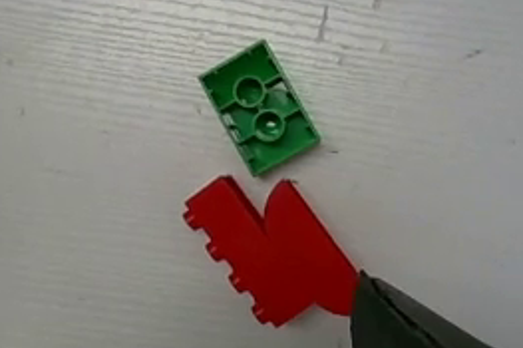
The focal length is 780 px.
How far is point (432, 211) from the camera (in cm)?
33.2
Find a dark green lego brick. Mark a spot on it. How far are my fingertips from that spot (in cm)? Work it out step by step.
Where the fingertips would meet: at (140, 293), depth ~ 14.9 cm
Dark green lego brick: at (255, 100), depth ~ 32.6 cm
Ahead = object depth - fingertip depth = 32.6 - 14.9 = 17.7 cm
Right of the fingertips ~ 4.1 cm
Down from the fingertips ~ -6.1 cm
Straight-line distance = sqrt(ahead**2 + right**2 + down**2) = sqrt(17.7**2 + 4.1**2 + (-6.1)**2) = 19.2 cm
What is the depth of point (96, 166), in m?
0.356
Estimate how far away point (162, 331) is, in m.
0.356
